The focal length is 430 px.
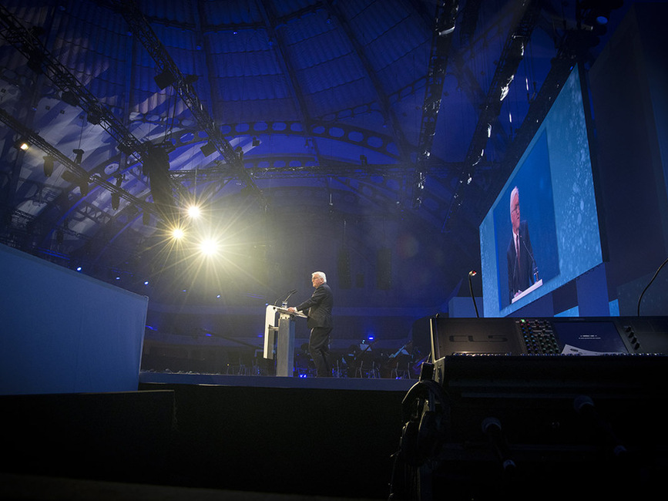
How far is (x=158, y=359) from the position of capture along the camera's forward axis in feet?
35.5

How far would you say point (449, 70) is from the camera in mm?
7826

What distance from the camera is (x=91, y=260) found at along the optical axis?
551 inches

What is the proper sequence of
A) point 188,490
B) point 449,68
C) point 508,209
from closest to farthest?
point 188,490
point 508,209
point 449,68

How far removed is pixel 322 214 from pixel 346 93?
6357mm

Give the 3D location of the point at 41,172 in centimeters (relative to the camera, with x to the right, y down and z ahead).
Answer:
(-762, -203, 1098)

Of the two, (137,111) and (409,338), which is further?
(409,338)

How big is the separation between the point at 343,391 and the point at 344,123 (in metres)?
8.91

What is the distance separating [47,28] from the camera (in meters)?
8.44

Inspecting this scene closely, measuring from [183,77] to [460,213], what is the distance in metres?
7.48

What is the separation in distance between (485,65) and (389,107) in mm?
2540

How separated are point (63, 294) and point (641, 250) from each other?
3.31 m

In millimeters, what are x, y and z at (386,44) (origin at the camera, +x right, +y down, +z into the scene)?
(1007, -3978, 8374)

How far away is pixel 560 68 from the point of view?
5156mm

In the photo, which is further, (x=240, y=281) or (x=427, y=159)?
(x=240, y=281)

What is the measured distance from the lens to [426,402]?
1.33 metres

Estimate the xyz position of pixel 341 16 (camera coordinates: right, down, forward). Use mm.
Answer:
(143, -4484, 8291)

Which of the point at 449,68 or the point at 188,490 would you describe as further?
the point at 449,68

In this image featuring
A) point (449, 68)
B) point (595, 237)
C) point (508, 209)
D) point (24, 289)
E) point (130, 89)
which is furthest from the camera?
point (130, 89)

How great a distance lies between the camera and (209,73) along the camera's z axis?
9756 mm

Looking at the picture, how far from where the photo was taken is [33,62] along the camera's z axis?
681cm

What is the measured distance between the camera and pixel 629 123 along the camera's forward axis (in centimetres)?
310

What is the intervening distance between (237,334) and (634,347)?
15119 millimetres
